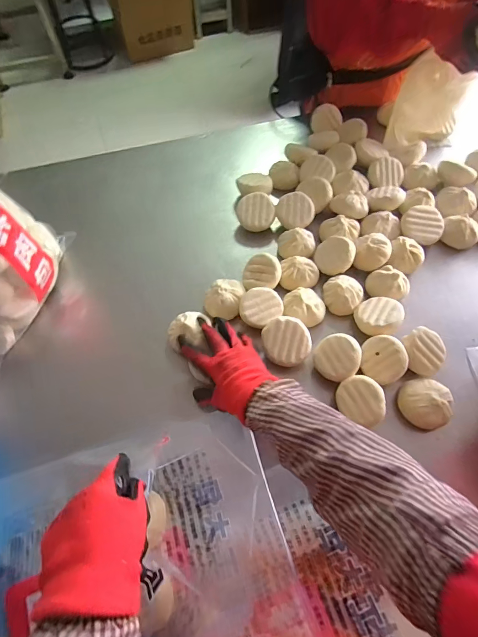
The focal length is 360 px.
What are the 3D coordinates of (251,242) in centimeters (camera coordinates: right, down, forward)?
(2.7, -16.0, 75.3)

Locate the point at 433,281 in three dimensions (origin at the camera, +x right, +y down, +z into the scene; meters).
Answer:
(0.366, -0.070, 0.675)

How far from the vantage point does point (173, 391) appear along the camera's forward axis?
1.982 ft

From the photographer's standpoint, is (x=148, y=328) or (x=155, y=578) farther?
(x=148, y=328)

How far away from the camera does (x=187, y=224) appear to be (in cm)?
78.4

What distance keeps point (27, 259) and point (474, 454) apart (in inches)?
30.81

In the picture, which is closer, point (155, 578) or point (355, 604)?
point (155, 578)

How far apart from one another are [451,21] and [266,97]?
1925 millimetres

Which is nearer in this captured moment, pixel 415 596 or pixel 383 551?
pixel 415 596

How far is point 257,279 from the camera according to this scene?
25.72 inches

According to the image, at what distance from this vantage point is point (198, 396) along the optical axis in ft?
1.87

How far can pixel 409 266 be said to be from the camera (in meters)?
0.68

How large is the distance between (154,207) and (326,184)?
0.38m

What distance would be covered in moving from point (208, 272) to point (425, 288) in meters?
0.41

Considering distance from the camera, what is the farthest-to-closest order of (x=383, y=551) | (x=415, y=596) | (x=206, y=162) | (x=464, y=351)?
1. (x=206, y=162)
2. (x=464, y=351)
3. (x=383, y=551)
4. (x=415, y=596)

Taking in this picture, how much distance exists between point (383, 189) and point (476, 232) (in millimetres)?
200

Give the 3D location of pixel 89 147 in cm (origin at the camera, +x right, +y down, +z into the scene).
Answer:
(-92.9, -105.9, 222.6)

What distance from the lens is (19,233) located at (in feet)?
1.82

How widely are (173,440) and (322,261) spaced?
418mm

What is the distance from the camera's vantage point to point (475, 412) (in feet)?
1.92

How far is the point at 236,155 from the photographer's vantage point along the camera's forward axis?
0.91m

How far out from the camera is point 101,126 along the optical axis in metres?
2.43

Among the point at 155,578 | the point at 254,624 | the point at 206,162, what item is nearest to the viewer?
the point at 155,578
